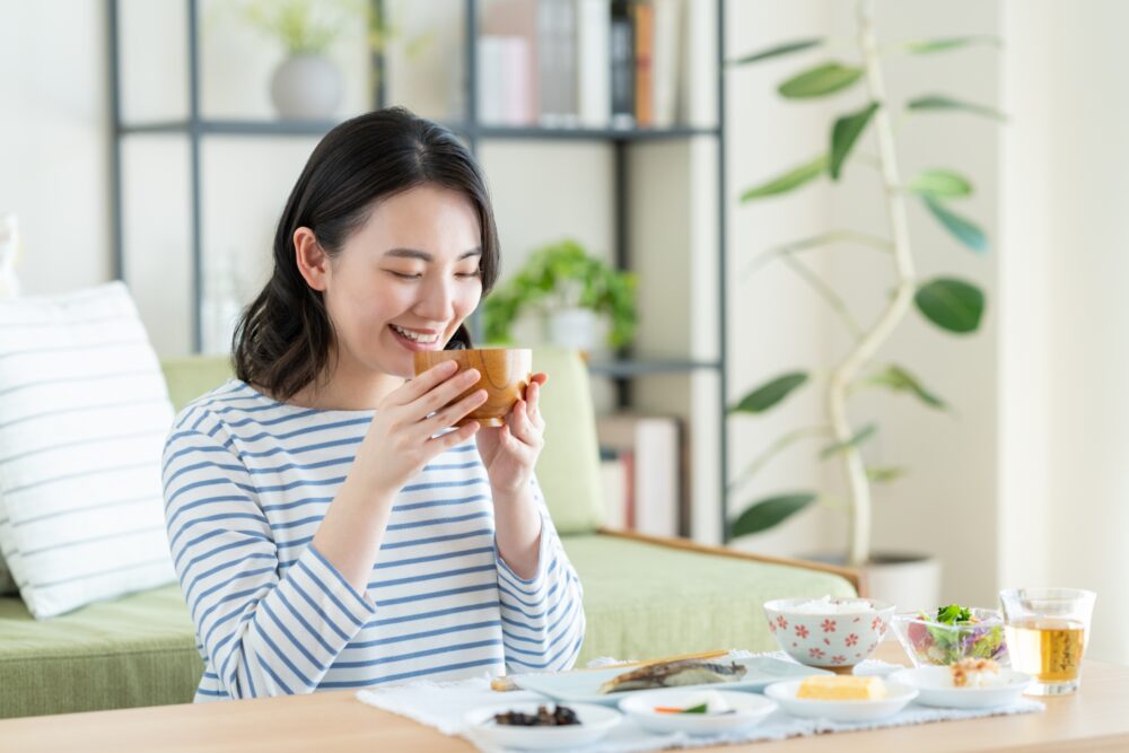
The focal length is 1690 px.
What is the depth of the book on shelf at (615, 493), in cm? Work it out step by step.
Edges: (615, 447), (617, 529)
True size ≈ 18.6 cm
Apparent size = √((617 - 615)² + (529 - 447)²) = 82 px
Distance = focal length · true size / apparent size = 1690 · 18.6 / 82 = 383.3 cm
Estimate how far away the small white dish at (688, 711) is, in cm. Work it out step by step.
Edges: (619, 709), (777, 709)
True size ≈ 11.5 cm
Apparent size = 777 - 619 = 158 px
Distance = focal length · true size / apparent size = 1690 · 11.5 / 158 = 123.0 cm
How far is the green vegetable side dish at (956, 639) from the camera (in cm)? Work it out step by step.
Edges: (895, 634), (1004, 630)
True size ≈ 9.2 cm
Apparent size = √((1004 - 895)² + (634 - 630)²) = 109 px
Distance = focal length · true size / apparent size = 1690 · 9.2 / 109 = 142.6 cm
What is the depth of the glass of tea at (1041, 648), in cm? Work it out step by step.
Edges: (1047, 588), (1047, 695)
True size ≈ 8.8 cm
Apparent size = 695 - 588 = 107 px
Distance = focal length · true size / apparent size = 1690 · 8.8 / 107 = 139.0 cm
